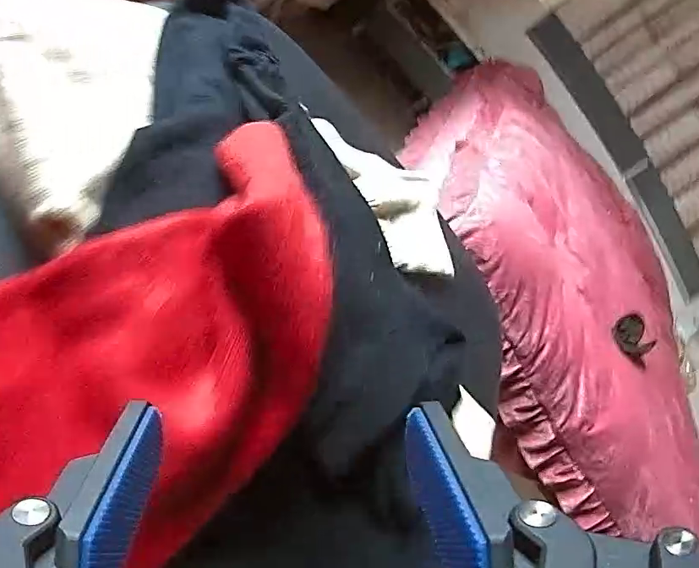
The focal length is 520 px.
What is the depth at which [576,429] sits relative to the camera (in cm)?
97.5

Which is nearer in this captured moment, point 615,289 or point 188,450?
point 188,450

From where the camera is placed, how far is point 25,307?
0.710ft

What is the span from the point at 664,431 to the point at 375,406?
130.2cm

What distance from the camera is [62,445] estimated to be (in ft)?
0.664

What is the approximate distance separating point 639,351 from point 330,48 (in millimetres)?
1617

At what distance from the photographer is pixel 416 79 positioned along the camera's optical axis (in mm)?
2308

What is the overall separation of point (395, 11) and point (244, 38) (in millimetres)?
2124

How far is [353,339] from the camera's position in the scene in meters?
0.308

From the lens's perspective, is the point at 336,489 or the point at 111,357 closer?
the point at 111,357

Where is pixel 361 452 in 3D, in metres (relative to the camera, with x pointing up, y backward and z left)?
(-0.094, -0.279, -0.008)

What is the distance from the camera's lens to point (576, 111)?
2.395 metres

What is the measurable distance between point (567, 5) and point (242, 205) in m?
2.652

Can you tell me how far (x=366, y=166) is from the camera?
0.505 meters

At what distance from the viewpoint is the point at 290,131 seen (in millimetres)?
361

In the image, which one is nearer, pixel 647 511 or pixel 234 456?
pixel 234 456

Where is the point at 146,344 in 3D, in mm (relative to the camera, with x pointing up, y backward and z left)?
(-29, -226, 93)
